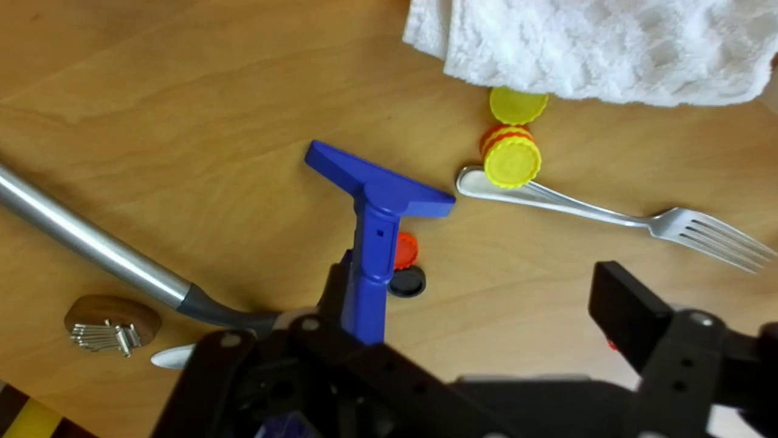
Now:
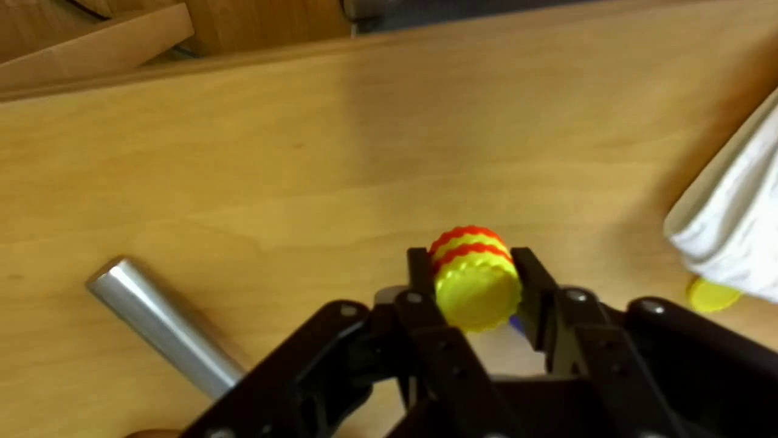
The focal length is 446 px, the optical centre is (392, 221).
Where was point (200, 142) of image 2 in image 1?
out of view
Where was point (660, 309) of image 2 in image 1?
on the gripper
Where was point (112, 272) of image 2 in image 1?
out of view
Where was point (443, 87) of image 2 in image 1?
out of view
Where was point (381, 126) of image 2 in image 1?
out of view
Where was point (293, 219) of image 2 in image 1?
[74, 89]
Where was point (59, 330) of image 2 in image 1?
out of view
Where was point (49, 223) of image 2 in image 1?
out of view
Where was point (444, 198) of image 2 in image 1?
[183, 44]
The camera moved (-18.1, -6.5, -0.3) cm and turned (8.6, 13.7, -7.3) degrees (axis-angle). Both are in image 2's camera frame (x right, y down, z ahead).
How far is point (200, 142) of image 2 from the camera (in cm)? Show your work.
Same point in image 1: out of view, so can't triangulate
Depth by eye ≈ 19.3 cm
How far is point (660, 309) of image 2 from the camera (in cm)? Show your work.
Same point in image 1: it moves with the camera, so can't triangulate
Depth by eye ≈ 11.8 cm
